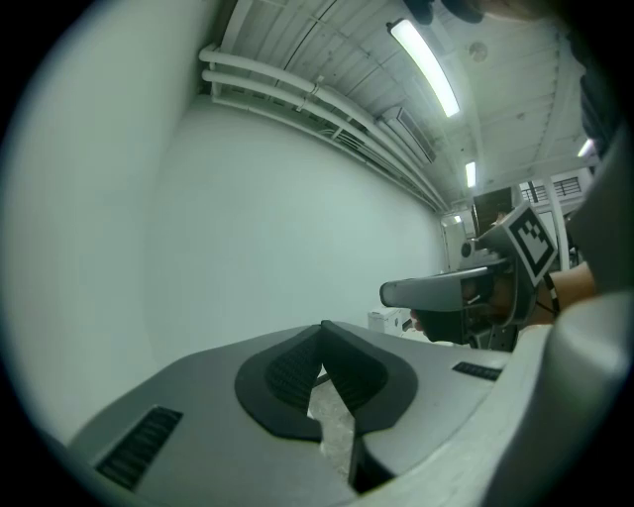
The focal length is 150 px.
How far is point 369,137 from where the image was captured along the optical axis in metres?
1.375

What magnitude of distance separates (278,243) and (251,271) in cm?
27.5

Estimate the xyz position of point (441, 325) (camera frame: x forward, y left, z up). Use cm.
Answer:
(12.3, -13.3, -7.9)

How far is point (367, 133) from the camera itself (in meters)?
1.337

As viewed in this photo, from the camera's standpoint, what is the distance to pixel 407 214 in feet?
7.258

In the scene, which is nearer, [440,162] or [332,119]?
[332,119]

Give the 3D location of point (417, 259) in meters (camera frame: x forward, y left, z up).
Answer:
(2.176, -1.644, -0.130)

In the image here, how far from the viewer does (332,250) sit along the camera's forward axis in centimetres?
127.3

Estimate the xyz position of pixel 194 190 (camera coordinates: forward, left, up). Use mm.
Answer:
(764, 788, 397)

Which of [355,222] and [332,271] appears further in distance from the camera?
[355,222]

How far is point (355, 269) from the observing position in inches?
54.32

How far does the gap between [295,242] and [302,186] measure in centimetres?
49.8

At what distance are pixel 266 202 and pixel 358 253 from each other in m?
0.947

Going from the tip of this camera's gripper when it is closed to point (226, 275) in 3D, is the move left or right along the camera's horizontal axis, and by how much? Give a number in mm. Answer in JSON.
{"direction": "left", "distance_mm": 560}

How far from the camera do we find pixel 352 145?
1511 mm

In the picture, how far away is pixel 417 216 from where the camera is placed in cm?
247.2

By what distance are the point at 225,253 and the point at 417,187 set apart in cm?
314.7

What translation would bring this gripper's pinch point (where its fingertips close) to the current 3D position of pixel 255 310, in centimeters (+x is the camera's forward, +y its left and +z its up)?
(77.0, 40.4, -32.2)

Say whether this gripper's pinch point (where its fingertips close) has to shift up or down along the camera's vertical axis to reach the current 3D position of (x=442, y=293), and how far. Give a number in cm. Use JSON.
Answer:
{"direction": "up", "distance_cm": 2.0}

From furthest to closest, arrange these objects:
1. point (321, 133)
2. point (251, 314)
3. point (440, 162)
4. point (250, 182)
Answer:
point (440, 162) > point (321, 133) > point (250, 182) > point (251, 314)

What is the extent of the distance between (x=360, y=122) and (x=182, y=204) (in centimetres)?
162.8

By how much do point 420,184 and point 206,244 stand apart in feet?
9.725

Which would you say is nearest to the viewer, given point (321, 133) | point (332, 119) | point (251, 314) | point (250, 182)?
point (251, 314)

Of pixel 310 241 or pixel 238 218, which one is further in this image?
pixel 310 241

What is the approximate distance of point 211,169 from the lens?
2.729ft

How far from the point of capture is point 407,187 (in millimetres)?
2250

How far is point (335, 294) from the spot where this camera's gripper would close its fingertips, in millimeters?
1159
